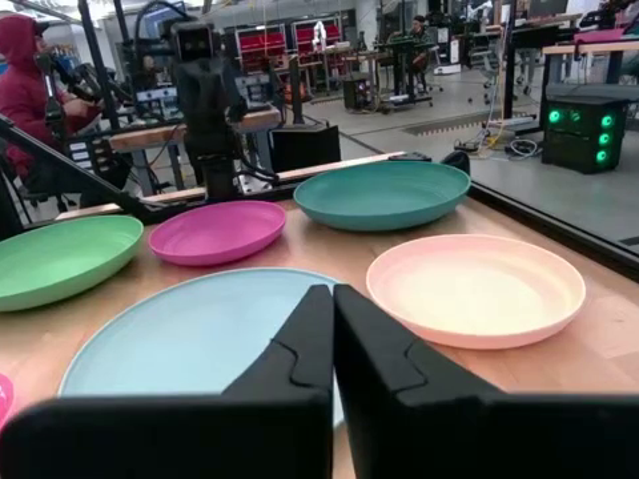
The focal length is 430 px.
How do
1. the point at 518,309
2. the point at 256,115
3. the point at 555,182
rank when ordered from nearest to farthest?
the point at 518,309 → the point at 256,115 → the point at 555,182

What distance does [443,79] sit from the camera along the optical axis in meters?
5.541

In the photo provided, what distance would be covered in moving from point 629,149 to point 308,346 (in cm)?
434.7

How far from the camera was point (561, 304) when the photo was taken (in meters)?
0.389

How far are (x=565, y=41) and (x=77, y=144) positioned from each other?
3.499m

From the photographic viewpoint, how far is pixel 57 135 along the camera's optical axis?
1905 mm

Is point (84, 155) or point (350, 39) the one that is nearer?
point (84, 155)

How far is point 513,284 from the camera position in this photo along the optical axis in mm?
428

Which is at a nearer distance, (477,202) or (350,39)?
(477,202)

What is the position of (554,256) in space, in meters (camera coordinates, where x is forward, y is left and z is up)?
(0.442, -0.229, -0.016)

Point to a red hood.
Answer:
(27,73)

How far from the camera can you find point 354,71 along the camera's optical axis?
17.267 feet

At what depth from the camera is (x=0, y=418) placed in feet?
1.042

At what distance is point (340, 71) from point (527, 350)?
211.22 inches

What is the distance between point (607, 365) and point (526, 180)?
3240 mm

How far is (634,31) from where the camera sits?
305.4 cm

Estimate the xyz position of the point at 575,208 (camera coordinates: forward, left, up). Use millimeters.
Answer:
(2697, -1524, 187)

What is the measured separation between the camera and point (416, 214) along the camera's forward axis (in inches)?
21.60
